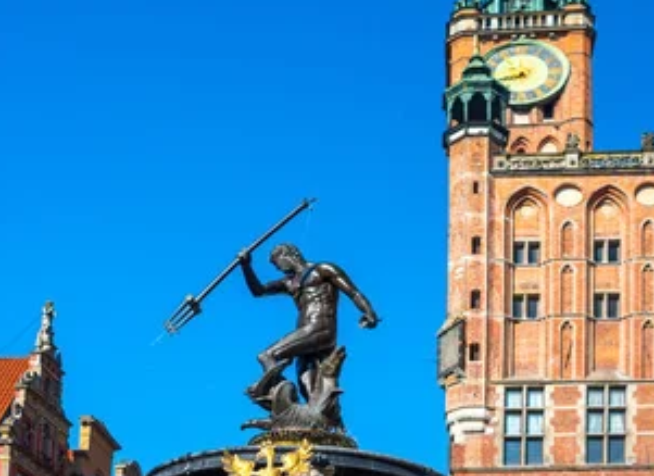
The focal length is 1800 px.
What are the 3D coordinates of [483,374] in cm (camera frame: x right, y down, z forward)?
(422, 369, 4863)

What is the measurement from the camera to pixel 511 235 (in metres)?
49.9

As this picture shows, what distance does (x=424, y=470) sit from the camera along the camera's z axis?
42.8 ft

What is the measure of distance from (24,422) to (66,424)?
4.11 m

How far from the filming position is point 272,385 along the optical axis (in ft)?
45.6

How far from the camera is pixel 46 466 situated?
4964cm

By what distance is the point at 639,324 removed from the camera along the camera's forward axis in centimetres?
4872

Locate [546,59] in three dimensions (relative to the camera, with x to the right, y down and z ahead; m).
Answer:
(7.43, -6.03, 60.72)

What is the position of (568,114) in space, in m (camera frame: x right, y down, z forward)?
(8.06, -4.14, 59.97)

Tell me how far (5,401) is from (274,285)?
35.0 meters

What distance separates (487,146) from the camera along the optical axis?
5058cm

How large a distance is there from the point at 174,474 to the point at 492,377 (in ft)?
118

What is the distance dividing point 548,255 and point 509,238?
1.22m

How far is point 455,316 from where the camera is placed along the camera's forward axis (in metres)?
49.4

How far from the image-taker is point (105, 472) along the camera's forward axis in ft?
189

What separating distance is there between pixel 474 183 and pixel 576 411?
6.92 meters

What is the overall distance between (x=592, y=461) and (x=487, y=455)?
2.80m

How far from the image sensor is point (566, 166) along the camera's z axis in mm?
50149
